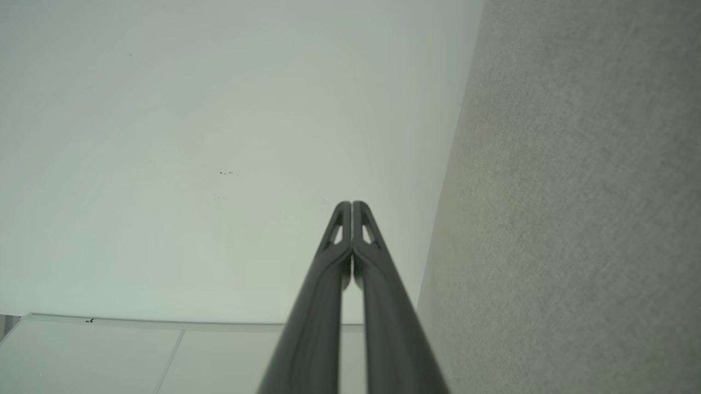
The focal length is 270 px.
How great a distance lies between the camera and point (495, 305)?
0.782 ft

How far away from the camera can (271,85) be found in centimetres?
41.9

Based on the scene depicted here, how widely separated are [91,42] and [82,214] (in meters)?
0.35

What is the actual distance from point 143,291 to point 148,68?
52.3 cm

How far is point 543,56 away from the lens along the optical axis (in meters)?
0.18

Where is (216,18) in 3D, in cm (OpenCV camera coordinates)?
(-19.9, -26.3, 39.0)

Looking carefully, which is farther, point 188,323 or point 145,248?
point 188,323

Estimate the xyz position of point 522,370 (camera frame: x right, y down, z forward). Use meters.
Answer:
(0.137, 0.140, 0.203)

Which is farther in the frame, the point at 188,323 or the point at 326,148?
the point at 188,323

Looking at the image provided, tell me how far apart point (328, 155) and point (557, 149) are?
0.35 metres

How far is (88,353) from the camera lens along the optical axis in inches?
24.55

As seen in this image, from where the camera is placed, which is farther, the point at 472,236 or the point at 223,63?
the point at 223,63

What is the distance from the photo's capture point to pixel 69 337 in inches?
25.86

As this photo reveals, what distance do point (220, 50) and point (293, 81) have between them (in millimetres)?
121

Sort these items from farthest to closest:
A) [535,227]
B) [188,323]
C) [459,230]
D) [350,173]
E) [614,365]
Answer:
[188,323]
[350,173]
[459,230]
[535,227]
[614,365]

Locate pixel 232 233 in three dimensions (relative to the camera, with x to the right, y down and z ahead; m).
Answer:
(-0.247, 0.085, 0.562)

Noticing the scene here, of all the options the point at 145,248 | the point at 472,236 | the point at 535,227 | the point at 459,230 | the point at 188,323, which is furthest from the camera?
the point at 188,323

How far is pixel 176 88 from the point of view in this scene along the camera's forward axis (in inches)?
17.06

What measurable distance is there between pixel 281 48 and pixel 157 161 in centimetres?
31.2

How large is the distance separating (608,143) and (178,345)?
0.89 m

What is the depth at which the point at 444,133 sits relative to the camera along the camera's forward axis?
481mm

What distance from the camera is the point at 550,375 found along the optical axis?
6.89 inches

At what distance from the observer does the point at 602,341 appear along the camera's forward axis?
0.457ft
